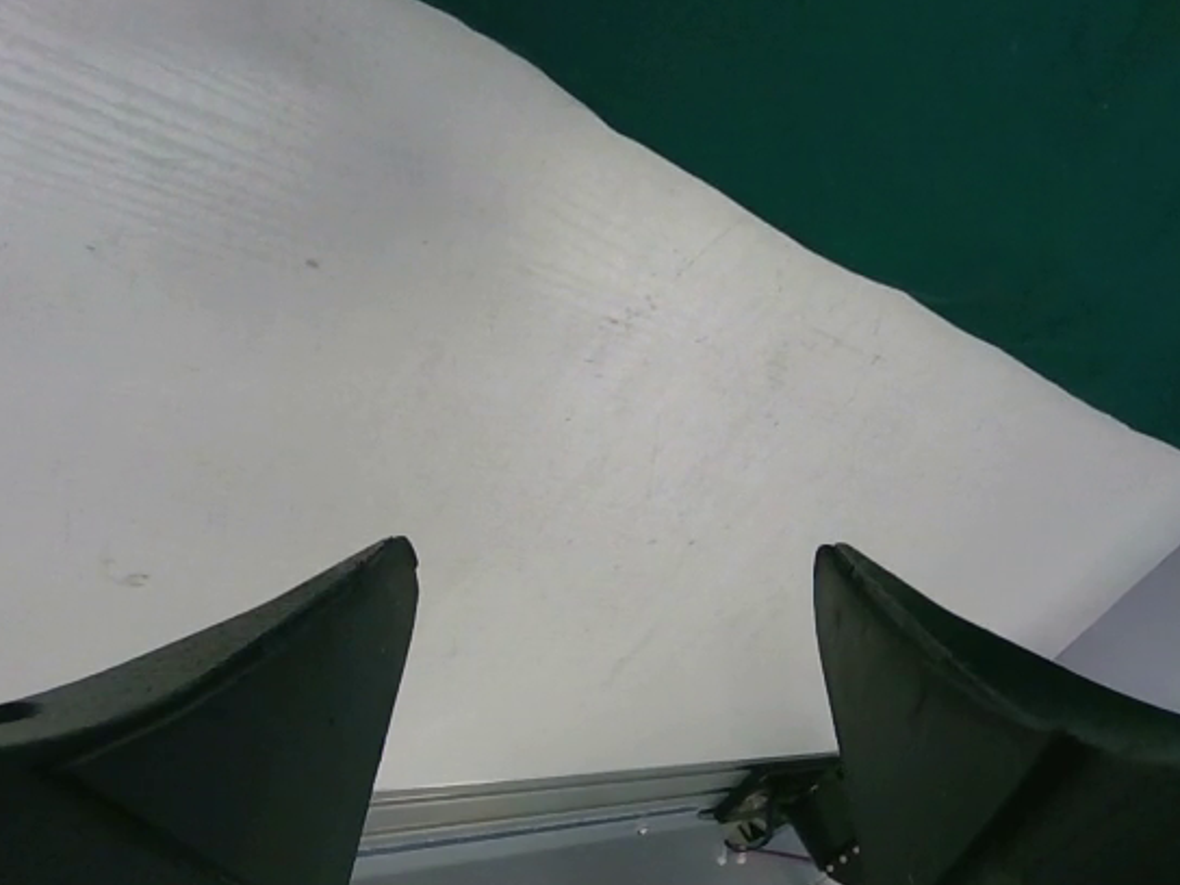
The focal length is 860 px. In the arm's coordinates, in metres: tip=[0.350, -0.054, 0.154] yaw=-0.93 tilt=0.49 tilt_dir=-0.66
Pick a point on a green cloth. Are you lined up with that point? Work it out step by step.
Green cloth: pixel (1068, 135)
Going straight down, the gripper lands at: (411, 215)
Offset right in the picture ~ 0.220 m
Offset up in the picture ~ -0.007 m (as if seen from straight overhead; perspective puts the point's pixel above the landing spot)
Picture right, in the arm's axes = (cos(yaw), sin(yaw)) = (cos(-0.93), sin(-0.93)) = (0.598, -0.802)
Picture up, in the arm's axes = (-sin(yaw), cos(yaw)) = (0.802, 0.598)
Move = offset right * picture right + offset up * picture up = 0.220 * (0.598, -0.802) + (-0.007) * (0.802, 0.598) = (0.126, -0.181) m
Goal = tip + move = (0.350, -0.054) + (0.126, -0.181) = (0.476, -0.235) m
Length of the move = sqrt(0.126**2 + (-0.181)**2) = 0.221 m
Lined up (within 0.02 m)? 0.221 >= 0.02, so no
